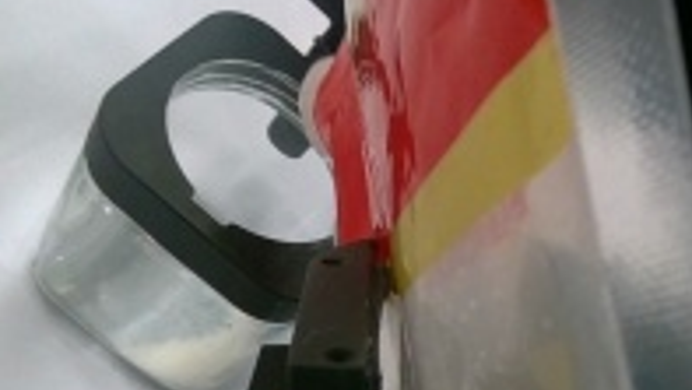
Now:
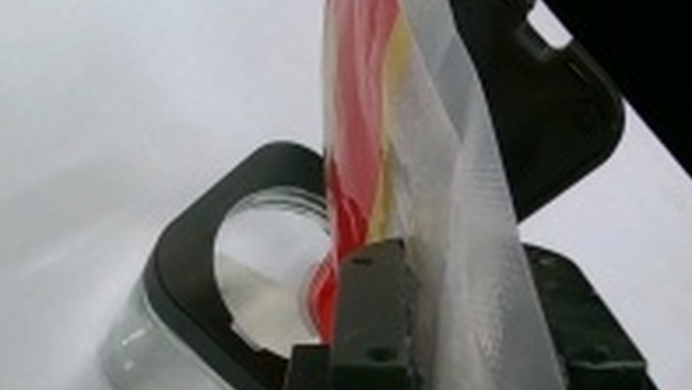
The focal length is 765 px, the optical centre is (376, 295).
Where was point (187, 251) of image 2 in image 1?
[137, 114]
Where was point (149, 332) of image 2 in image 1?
[94, 219]
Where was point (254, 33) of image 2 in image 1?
out of view
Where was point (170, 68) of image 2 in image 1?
out of view
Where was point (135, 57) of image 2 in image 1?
out of view
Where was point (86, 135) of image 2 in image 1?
out of view
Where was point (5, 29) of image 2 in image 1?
out of view
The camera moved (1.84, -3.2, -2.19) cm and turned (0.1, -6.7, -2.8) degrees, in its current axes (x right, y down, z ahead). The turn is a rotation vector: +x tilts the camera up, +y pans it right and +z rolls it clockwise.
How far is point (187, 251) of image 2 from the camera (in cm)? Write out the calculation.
Same point in image 1: (137, 114)
Lens distortion: small
Without the rotation = (137, 114) rotated by (-0.1, 6.7, 2.8) degrees = (241, 111)
Disparity in y = 111 - 251 = -140 px
Pixels from centre = 111 - 295 = -184 px
Depth = (focal length * move down - pixels from centre * move ahead) / disparity = (765 * (-3.2) - (-184) * (-2.19)) / (-140) = (-2448 - 402.96) / (-140) = -2850.96 / (-140) = 20.4 cm
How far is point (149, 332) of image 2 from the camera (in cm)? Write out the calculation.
Same point in image 1: (94, 219)
Lens distortion: small
Without the rotation = (94, 219) rotated by (-0.1, 6.7, 2.8) degrees = (196, 212)
Disparity in y = 212 - 332 = -120 px
Pixels from centre = 212 - 295 = -83 px
Depth = (focal length * move down - pixels from centre * move ahead) / disparity = (765 * (-3.2) - (-83) * (-2.19)) / (-120) = (-2448 - 181.77) / (-120) = -2629.77 / (-120) = 21.9 cm
